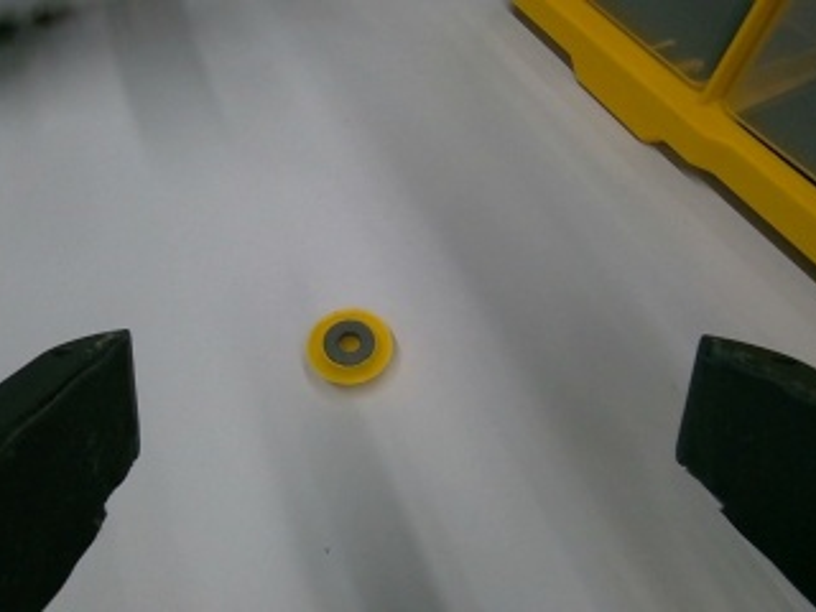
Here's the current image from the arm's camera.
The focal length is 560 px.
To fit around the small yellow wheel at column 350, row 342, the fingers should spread 1.2 inches.
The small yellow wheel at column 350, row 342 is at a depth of 7.7 inches.
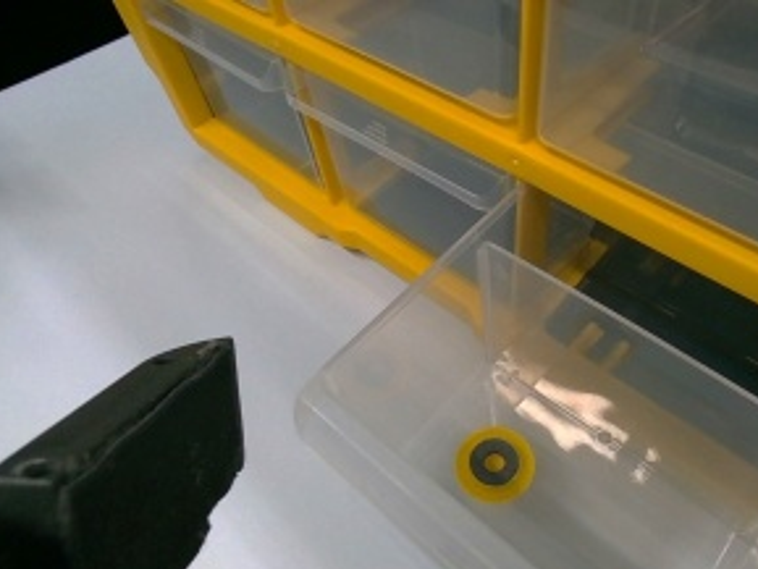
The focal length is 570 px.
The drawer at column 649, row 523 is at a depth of 8.7 inches.
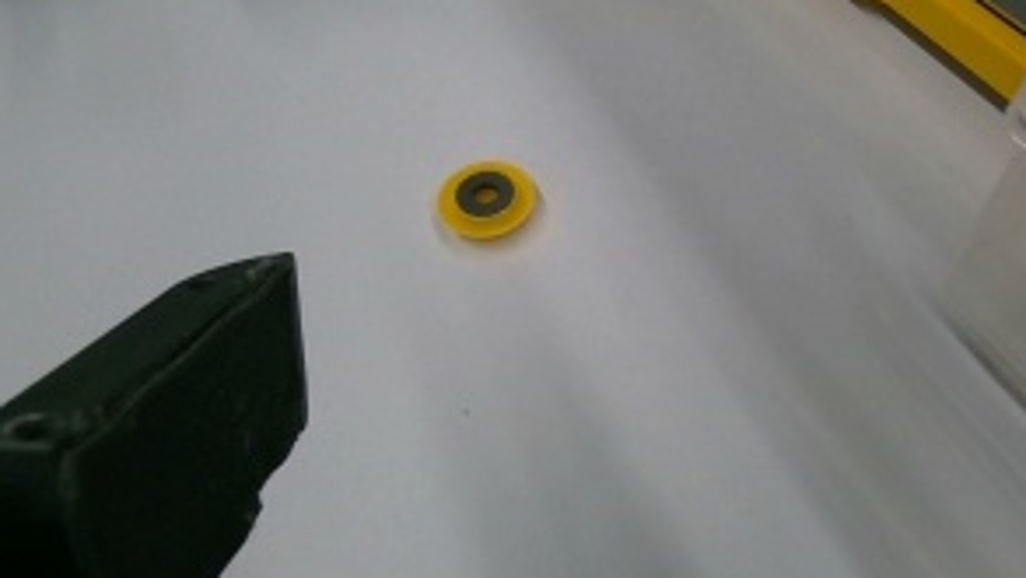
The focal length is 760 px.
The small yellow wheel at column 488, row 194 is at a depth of 9.3 inches.
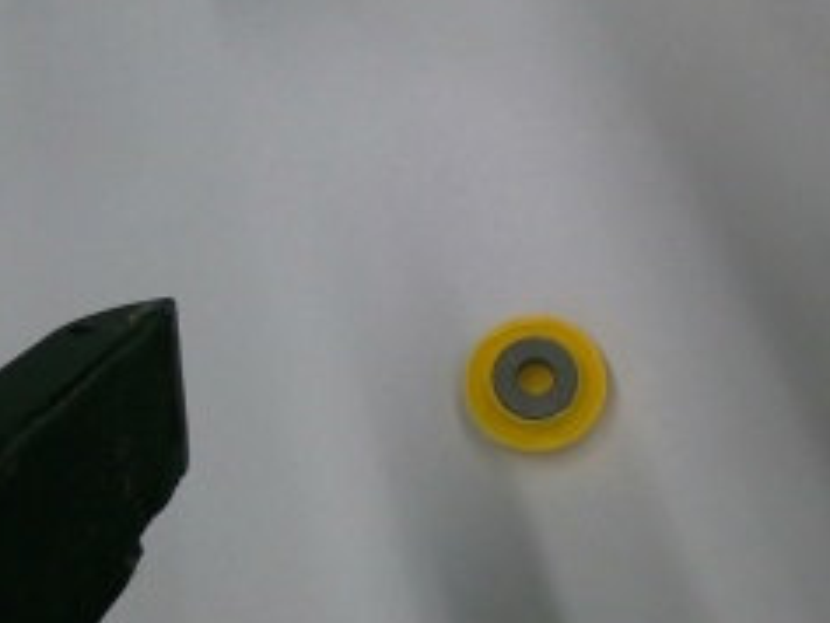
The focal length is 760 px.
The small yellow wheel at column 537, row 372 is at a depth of 6.4 inches.
